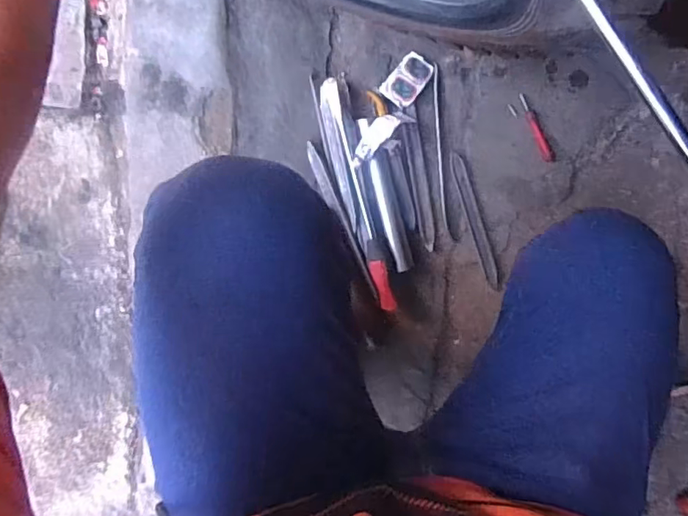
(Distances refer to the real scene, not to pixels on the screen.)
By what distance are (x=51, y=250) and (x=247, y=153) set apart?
0.275 meters

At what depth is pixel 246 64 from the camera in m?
0.631

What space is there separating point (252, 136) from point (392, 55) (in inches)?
8.03

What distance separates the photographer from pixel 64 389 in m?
0.744

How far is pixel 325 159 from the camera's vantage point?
2.216 feet

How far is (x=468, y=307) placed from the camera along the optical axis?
0.716 m

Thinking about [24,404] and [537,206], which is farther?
[24,404]

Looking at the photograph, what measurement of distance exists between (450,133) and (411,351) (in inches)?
11.74

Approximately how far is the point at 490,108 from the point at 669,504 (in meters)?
0.630

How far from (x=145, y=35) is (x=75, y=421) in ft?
1.633

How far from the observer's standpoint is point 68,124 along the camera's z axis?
0.663 m

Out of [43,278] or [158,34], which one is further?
[43,278]

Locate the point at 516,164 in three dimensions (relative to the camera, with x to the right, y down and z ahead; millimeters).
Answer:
(224, -121, 668)

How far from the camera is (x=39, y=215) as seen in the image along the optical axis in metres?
0.694

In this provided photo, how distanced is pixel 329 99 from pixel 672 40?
0.435 metres

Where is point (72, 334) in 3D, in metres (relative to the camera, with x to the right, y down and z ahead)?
(-0.341, 0.093, 0.726)

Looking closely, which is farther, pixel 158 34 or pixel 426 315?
pixel 426 315

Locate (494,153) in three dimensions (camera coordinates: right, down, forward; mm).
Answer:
(195, -136, 668)

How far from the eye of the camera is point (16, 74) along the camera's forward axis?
0.224 metres

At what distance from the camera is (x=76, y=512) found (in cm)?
77.9

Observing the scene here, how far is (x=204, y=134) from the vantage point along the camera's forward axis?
635mm
